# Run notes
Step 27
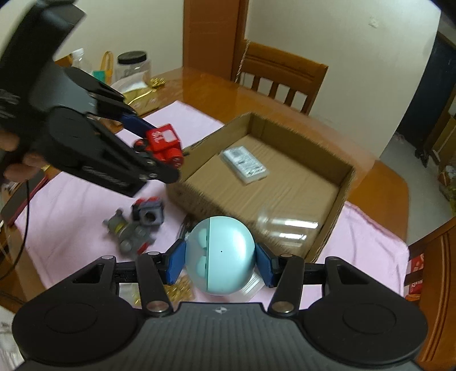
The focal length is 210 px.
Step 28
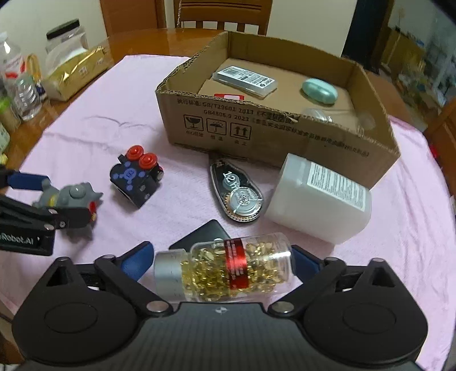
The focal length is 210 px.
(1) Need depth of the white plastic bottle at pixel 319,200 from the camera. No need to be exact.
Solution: 0.15 m
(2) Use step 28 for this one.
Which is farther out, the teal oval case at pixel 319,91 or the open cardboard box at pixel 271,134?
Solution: the teal oval case
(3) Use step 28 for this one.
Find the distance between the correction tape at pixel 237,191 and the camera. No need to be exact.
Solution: 0.21 m
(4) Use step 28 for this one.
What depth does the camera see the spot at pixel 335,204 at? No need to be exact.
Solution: 0.15 m
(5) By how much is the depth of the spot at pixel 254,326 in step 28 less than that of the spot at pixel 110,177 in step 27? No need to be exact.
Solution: 0.07 m
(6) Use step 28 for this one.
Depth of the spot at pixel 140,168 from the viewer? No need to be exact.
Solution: 0.20 m
